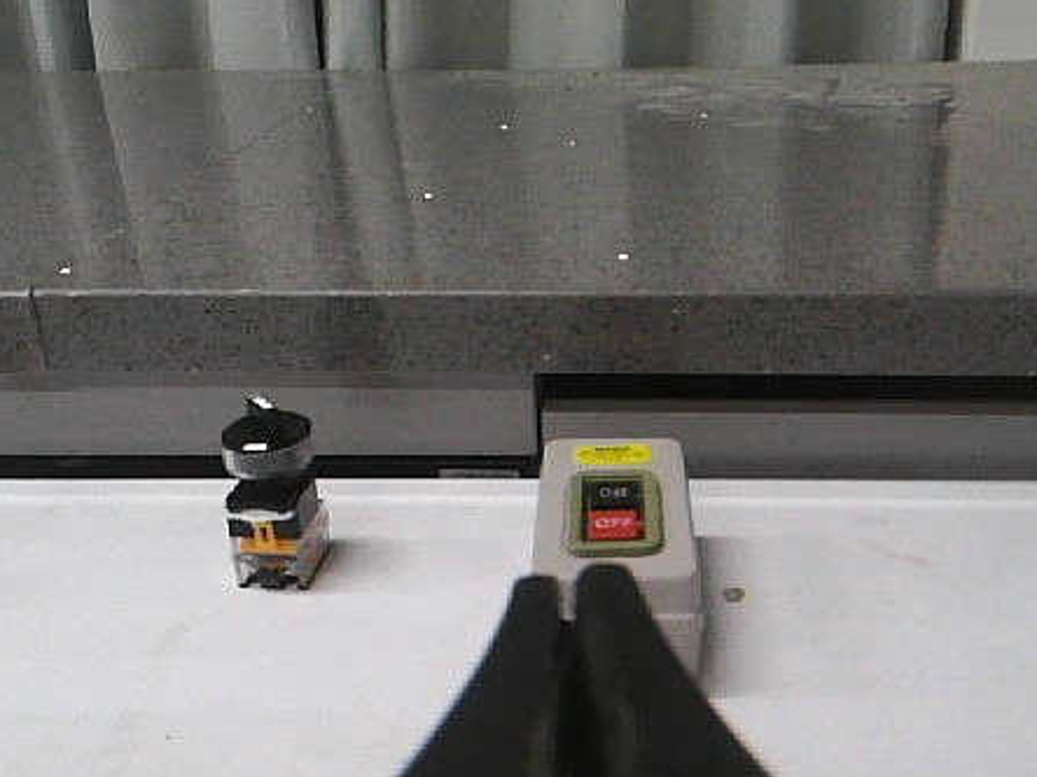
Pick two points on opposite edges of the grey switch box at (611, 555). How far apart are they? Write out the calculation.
Real size ≈ 5.4 cm
Opposite edges: (536, 555), (694, 555)
Size in the image = 694 - 536 = 158 px
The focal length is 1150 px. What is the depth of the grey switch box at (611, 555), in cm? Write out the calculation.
Distance = focal length · real size / size in the image = 1150 · 5.4 / 158 = 39.3 cm
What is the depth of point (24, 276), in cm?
53.7
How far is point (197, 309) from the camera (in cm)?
50.9
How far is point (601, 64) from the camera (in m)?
1.129
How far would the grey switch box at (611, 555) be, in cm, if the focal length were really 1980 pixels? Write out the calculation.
Distance = focal length · real size / size in the image = 1980 · 5.4 / 158 = 67.7 cm
